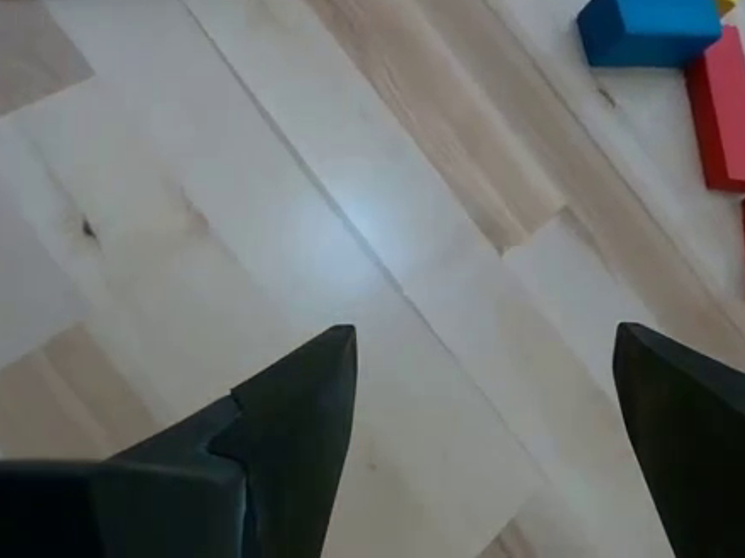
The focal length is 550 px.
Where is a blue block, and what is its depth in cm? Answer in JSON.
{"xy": [649, 22], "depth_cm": 25.3}
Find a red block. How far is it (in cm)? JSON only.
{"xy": [716, 75], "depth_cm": 28.1}
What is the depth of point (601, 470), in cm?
22.5
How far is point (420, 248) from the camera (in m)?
0.22
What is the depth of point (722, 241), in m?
0.28
